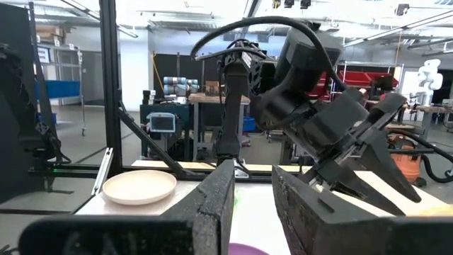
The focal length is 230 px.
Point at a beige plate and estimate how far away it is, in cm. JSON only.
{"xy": [139, 187], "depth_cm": 66.1}
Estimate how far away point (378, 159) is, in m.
0.252
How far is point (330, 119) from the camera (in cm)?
23.2
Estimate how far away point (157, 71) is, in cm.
374.6
